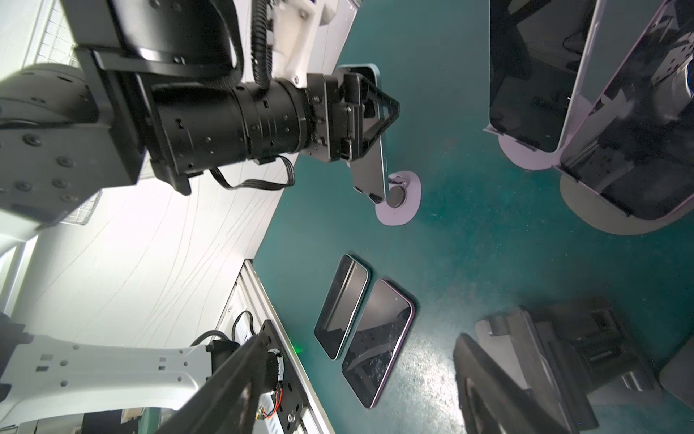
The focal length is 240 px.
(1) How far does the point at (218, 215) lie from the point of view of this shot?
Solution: I'd estimate 61.8 centimetres.
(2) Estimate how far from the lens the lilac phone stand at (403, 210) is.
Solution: 36.5 centimetres or so.
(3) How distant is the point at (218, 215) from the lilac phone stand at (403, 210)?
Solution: Just about 49.5 centimetres.
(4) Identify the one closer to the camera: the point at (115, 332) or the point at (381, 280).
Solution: It looks like the point at (381, 280) is nearer.
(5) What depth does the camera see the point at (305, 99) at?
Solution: Roughly 20.5 centimetres from the viewpoint.
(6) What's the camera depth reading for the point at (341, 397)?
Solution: About 36.0 centimetres.
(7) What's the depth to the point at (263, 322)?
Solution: I'd estimate 53.9 centimetres.
